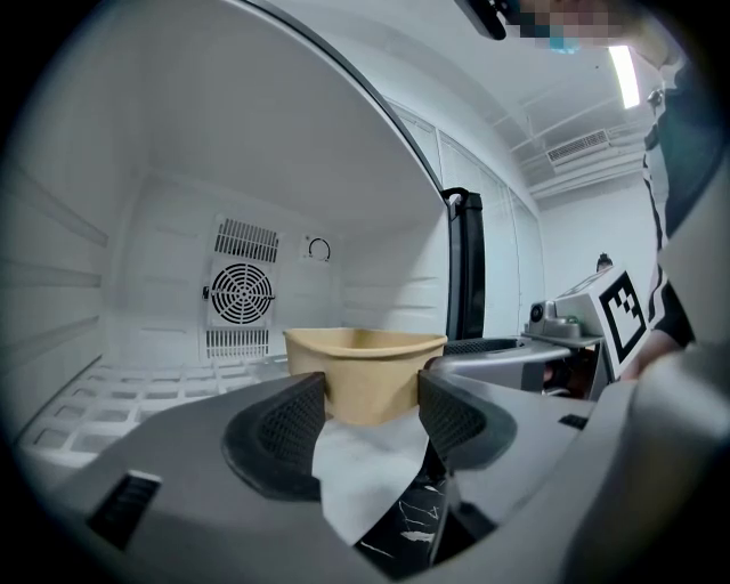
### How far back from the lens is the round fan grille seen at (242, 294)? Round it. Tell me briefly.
That's 0.20 m.

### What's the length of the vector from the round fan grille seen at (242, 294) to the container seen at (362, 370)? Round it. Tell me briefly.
Roughly 0.21 m in a straight line.

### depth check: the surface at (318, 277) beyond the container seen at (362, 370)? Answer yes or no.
Yes.

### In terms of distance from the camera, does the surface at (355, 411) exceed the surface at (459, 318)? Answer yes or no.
No.

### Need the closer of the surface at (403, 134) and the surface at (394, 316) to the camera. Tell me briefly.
The surface at (403, 134) is in front.

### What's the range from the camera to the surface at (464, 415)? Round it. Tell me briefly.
0.05 m, roughly.

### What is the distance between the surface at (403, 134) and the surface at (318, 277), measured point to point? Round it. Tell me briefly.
approx 0.25 m

